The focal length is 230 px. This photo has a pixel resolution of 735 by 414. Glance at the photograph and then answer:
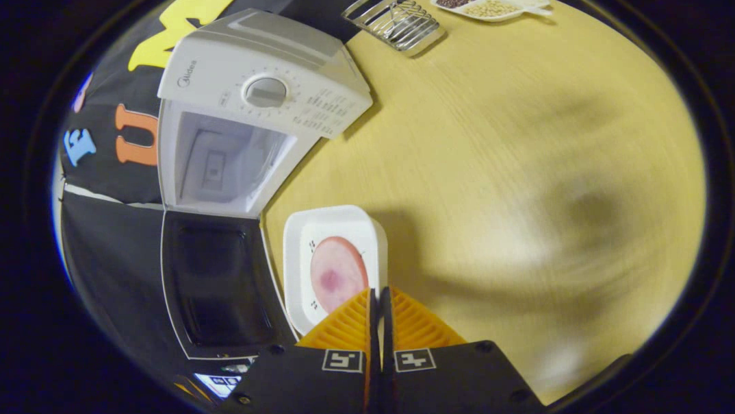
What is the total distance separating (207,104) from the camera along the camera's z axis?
11.3 cm

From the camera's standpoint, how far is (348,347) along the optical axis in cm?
7.6

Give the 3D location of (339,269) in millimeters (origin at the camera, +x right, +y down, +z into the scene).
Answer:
(-22, 55, 167)

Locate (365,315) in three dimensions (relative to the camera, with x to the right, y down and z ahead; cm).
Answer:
(-0.1, 6.5, 10.4)

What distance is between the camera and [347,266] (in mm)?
160

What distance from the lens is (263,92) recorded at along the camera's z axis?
4.66 inches

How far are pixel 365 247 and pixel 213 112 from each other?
0.538 feet

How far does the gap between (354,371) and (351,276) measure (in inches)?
4.05

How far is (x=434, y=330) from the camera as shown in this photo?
8.6cm

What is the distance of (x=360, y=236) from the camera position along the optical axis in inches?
6.25

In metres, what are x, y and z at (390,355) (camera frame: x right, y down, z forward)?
(0.009, 0.066, 0.068)

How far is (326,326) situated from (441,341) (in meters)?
0.055

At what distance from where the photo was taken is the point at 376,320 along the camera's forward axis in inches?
4.02

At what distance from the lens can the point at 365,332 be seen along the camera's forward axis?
8.8cm

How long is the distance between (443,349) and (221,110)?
0.674 feet

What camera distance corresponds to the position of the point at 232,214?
1.107ft

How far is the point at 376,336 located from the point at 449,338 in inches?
1.32
